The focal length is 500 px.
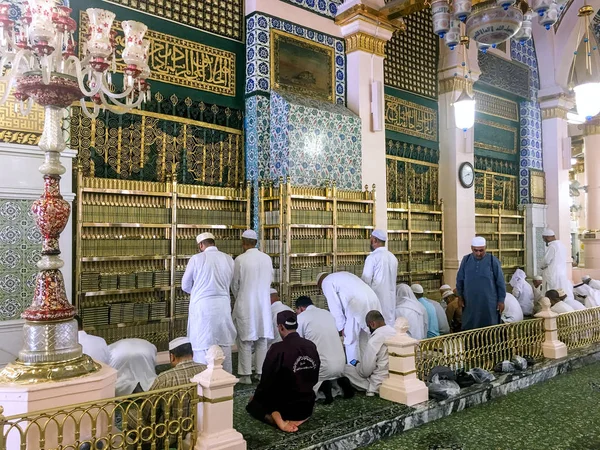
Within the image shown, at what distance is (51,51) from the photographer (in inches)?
88.4

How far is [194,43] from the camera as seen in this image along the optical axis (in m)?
5.39

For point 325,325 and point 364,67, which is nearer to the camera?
point 325,325

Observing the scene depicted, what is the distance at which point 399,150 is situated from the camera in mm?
7559

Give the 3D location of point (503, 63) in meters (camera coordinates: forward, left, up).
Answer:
(8.97, -3.64, 2.89)

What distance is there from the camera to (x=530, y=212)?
9.27m

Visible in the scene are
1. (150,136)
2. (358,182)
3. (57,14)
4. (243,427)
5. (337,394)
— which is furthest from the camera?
(358,182)

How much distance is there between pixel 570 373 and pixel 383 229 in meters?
2.67

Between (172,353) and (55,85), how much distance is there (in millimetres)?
1516

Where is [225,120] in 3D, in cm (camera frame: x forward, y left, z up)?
(562, 84, 117)

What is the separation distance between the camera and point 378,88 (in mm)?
6469

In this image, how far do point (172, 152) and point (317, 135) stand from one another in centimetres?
165

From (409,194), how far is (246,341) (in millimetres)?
4291

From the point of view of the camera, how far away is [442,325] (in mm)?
5559

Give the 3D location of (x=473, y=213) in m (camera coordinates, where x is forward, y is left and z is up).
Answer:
(8.08, -2.80, 0.19)

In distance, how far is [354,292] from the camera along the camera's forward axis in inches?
170

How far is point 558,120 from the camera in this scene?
9.59 metres

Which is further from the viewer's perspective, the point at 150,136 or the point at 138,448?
the point at 150,136

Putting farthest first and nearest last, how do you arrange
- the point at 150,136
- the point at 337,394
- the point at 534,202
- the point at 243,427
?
the point at 534,202 → the point at 150,136 → the point at 337,394 → the point at 243,427

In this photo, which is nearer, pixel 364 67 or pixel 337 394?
pixel 337 394

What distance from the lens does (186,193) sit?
510cm

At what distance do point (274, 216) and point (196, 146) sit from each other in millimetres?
1126

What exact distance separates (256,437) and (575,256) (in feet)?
58.1
